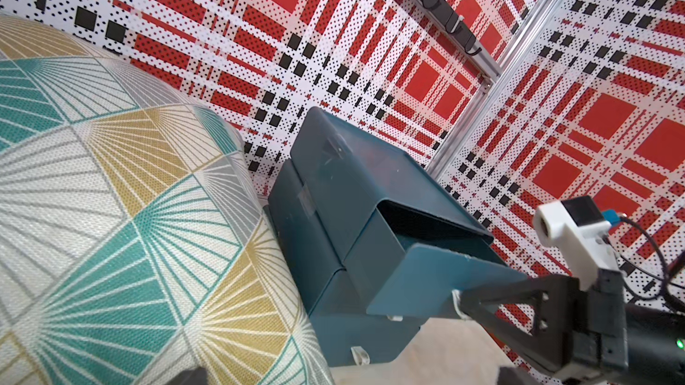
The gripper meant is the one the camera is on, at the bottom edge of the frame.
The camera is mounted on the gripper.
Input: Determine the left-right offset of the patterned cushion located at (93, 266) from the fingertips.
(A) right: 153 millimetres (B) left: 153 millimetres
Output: B
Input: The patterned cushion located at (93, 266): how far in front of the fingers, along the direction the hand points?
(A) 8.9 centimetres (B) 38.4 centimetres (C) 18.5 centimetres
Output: A
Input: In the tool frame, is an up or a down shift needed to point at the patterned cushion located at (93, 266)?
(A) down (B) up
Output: A
